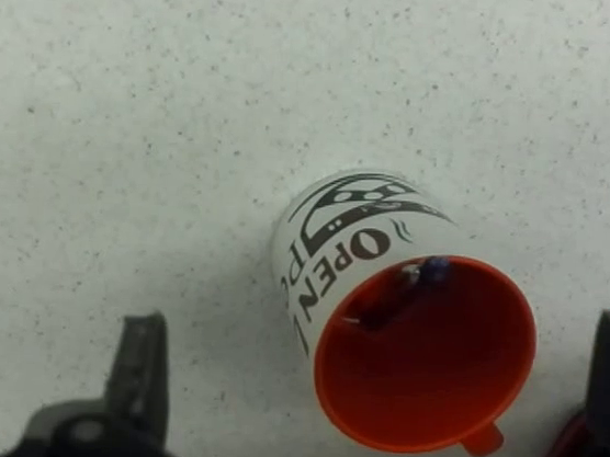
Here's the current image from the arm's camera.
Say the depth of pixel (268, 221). 0.371 m
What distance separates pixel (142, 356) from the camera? 0.136 m
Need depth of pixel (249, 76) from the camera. 0.343 m
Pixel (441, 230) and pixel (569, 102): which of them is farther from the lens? pixel (569, 102)
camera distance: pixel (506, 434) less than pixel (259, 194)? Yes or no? no
